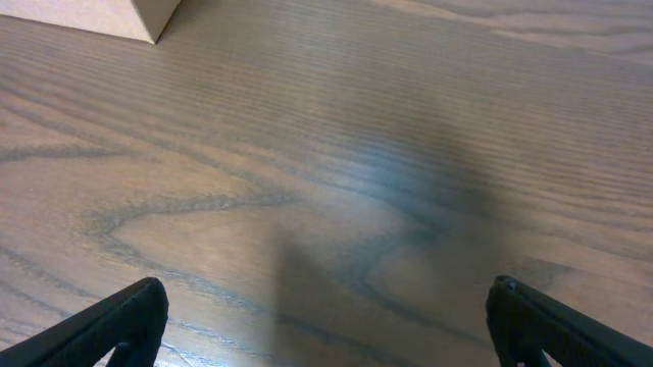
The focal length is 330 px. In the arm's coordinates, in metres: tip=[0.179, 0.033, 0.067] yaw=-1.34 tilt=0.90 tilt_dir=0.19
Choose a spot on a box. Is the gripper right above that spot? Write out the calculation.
Box: at (123, 18)
Spot straight below the gripper: (316, 322)
Offset right in the image ≈ -0.133 m
Offset up in the image ≈ 0.185 m
Image right, in the arm's axes = (cos(yaw), sin(yaw)) = (cos(-1.34), sin(-1.34)) = (0.229, -0.973)
Image up, in the arm's axes = (-sin(yaw), cos(yaw)) = (0.973, 0.229)
Move = offset right × image right + offset up × image up = -0.133 × (0.229, -0.973) + 0.185 × (0.973, 0.229) = (0.150, 0.172) m
New position = tip + move = (0.179, 0.033) + (0.150, 0.172) = (0.329, 0.205) m
Distance to move = √(0.150² + 0.172²) = 0.228 m
Lined up (within 0.02 m)? 0.228 ≥ 0.02, so no
